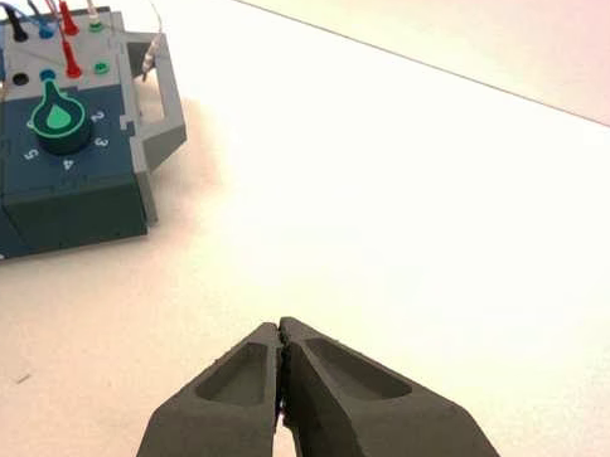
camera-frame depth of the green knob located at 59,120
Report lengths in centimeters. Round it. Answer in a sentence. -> From the viewpoint of this photo, the green knob located at 59,120 is 39cm away.
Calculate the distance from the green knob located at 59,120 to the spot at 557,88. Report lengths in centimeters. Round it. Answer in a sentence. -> The segment joining the green knob located at 59,120 and the spot at 557,88 has a length of 49cm.
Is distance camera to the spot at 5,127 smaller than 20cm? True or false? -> false
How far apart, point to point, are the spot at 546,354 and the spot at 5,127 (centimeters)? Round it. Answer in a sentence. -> The distance of the spot at 546,354 from the spot at 5,127 is about 47cm.
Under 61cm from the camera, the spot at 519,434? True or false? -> true
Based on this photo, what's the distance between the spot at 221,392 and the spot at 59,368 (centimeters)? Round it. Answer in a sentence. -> The segment joining the spot at 221,392 and the spot at 59,368 has a length of 36cm.
